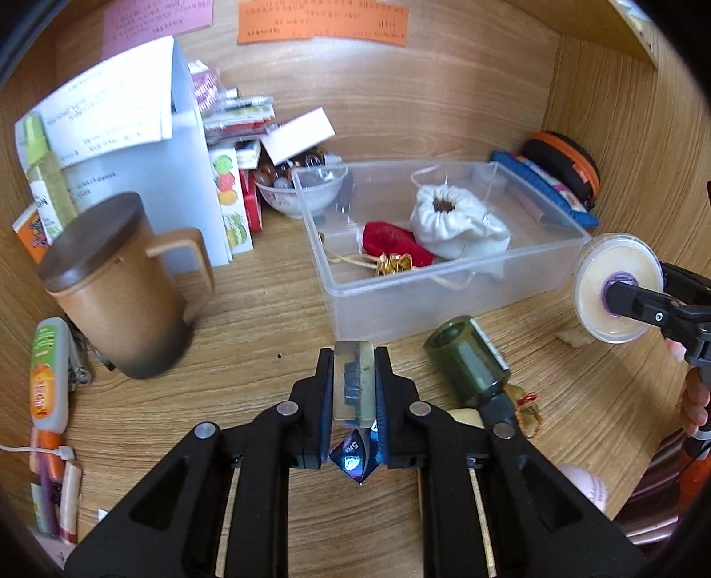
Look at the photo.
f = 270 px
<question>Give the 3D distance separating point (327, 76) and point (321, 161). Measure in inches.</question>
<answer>4.6</answer>
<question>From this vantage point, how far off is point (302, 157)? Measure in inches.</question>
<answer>10.7</answer>
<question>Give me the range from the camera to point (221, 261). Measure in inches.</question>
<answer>9.8</answer>
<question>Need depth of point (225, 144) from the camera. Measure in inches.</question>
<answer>7.7</answer>
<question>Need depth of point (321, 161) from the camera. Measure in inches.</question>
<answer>11.1</answer>
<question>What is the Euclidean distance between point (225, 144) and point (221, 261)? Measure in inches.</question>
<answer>4.5</answer>
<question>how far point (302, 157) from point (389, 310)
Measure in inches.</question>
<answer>8.0</answer>
